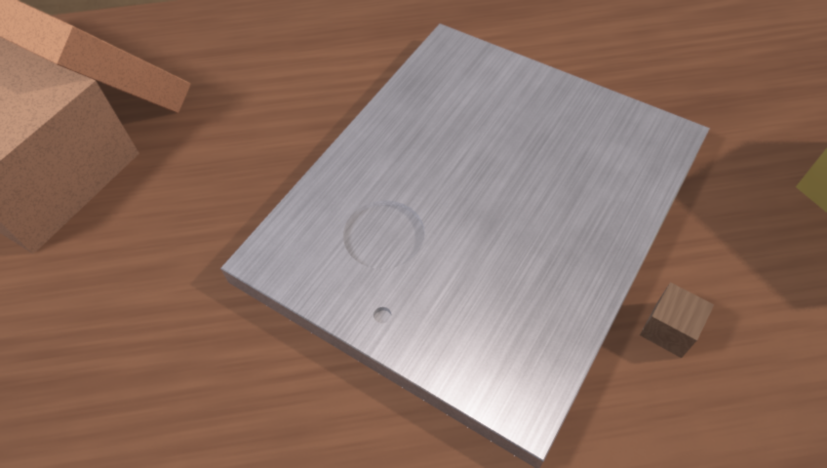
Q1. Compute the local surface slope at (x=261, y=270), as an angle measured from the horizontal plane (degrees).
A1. 0

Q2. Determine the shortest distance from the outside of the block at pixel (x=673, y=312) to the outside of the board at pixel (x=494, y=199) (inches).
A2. 0.5

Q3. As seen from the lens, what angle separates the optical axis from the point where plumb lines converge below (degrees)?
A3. 33

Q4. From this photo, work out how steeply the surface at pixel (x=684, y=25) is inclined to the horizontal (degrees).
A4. 0

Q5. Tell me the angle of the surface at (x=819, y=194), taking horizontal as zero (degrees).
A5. 90

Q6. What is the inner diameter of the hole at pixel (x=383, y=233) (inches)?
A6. 1.6

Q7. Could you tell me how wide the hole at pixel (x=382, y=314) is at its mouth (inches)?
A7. 0.3

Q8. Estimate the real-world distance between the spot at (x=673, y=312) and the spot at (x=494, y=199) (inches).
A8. 3.9

